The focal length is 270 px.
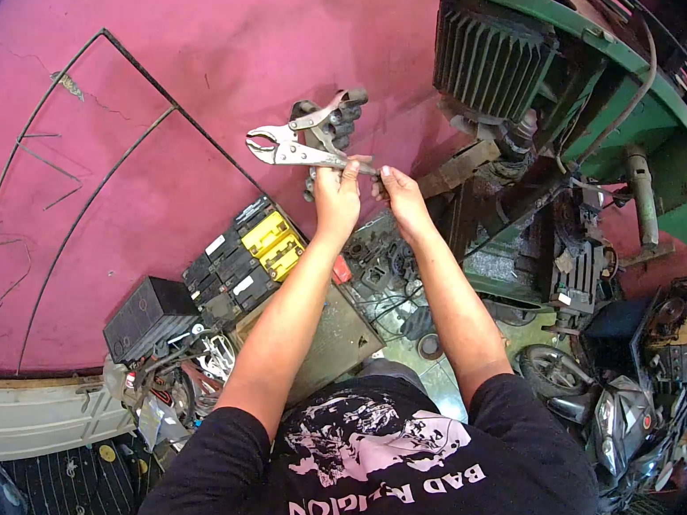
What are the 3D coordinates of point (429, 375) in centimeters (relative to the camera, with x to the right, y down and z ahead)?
(46.5, 62.9, 132.0)

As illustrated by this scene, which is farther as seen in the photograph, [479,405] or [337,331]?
[337,331]

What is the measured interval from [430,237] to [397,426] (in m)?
0.28

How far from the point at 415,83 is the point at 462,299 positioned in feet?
2.28

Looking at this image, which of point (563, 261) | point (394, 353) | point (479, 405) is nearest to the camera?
point (479, 405)

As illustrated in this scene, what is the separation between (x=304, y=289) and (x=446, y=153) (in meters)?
1.33

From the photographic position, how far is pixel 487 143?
3.468 feet

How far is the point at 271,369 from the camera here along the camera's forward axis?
1.091 feet

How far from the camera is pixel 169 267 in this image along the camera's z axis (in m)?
0.67

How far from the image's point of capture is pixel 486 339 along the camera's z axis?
362 mm

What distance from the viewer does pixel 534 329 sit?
1304 mm

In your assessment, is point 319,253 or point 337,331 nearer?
point 319,253

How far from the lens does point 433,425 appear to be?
0.28 meters

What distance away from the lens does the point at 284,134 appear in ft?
1.11

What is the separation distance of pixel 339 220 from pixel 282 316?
0.16 metres

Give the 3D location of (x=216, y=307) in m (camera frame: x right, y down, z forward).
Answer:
(-0.330, 0.131, 0.652)

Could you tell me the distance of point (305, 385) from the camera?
0.72 m

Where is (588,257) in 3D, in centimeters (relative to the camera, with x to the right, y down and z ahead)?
(89.5, -0.1, 69.3)

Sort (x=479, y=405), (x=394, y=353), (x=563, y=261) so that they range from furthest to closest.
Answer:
(x=394, y=353)
(x=563, y=261)
(x=479, y=405)

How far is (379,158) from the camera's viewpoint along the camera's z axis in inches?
38.21

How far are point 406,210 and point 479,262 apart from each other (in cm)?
64.2

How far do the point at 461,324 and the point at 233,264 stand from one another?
567mm
